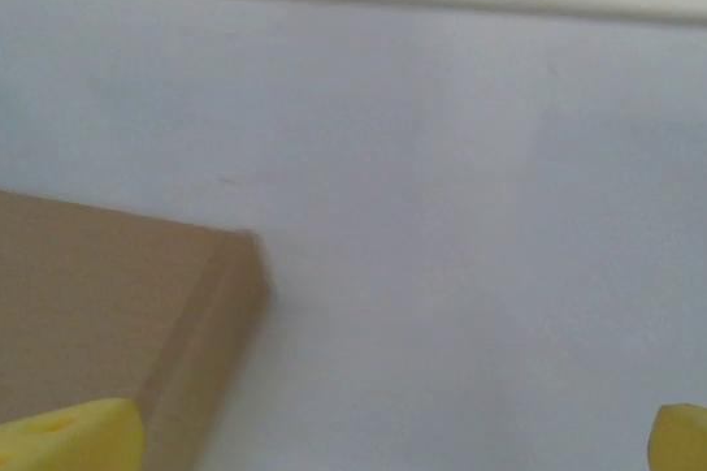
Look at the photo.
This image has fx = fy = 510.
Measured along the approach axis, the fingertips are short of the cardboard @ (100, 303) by 106 millimetres.
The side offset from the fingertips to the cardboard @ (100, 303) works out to 121 millimetres left.
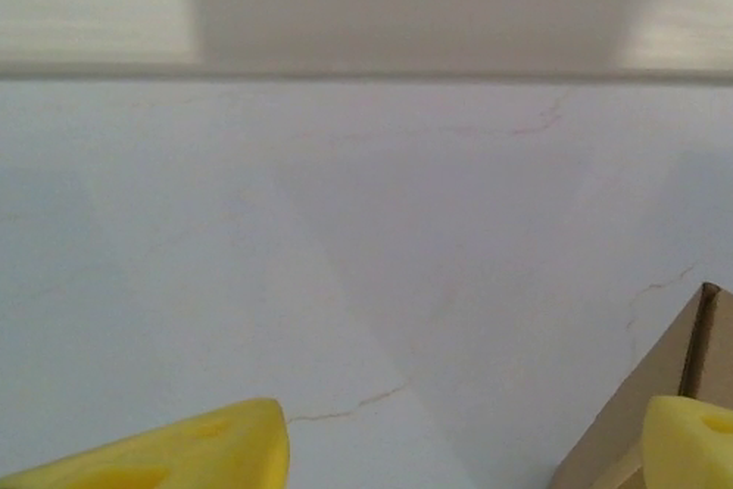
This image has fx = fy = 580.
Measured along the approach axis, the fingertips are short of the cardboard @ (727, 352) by 68 millimetres.
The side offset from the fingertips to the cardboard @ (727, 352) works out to 79 millimetres right.
